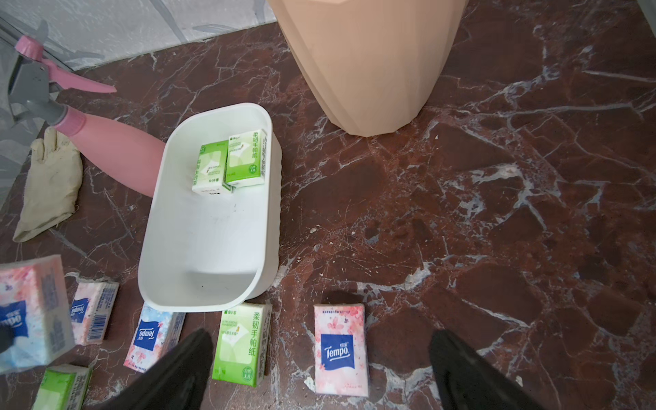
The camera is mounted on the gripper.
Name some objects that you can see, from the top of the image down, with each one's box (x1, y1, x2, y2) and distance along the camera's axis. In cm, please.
- beige trash can: [269, 0, 468, 136], 20.1 cm
- white plastic bin: [138, 103, 282, 312], 33.2 cm
- green tissue pack: [226, 129, 267, 188], 32.2 cm
- green tissue pack: [192, 140, 234, 195], 33.0 cm
- green tissue pack: [212, 303, 271, 387], 24.8 cm
- green tissue pack: [32, 365, 91, 410], 29.3 cm

